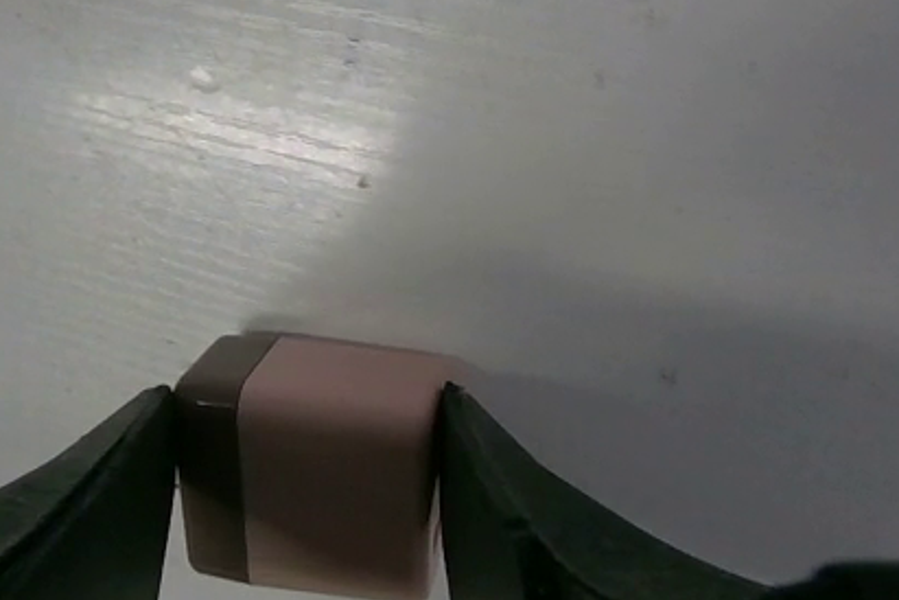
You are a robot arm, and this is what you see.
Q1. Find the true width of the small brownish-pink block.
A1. About 4.2 centimeters, judging by the image.

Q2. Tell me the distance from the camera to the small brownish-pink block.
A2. I'd estimate 13.8 centimeters.

